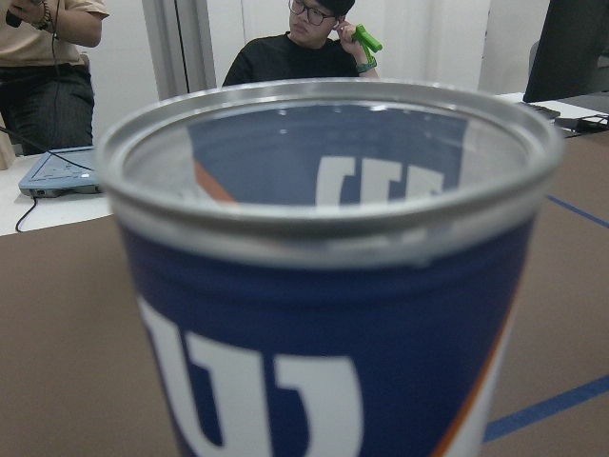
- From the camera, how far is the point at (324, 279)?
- 90 mm
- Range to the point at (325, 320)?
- 92 mm
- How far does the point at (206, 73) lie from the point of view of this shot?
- 460 mm
